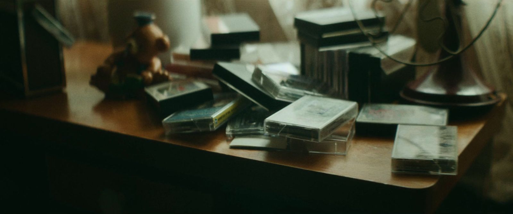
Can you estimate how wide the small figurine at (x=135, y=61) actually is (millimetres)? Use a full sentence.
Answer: The estimated width of the small figurine at (x=135, y=61) is 74 mm.
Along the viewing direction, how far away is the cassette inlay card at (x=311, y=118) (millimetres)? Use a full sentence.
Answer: In camera coordinates, the cassette inlay card at (x=311, y=118) has a depth of 787 mm.
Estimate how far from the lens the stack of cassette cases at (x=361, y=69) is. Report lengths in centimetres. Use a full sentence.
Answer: Looking through the camera, the stack of cassette cases at (x=361, y=69) is about 90 cm away.
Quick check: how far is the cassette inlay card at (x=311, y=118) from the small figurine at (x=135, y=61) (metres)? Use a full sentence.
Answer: Measured in 3D, the distance from the cassette inlay card at (x=311, y=118) to the small figurine at (x=135, y=61) is 0.32 m.
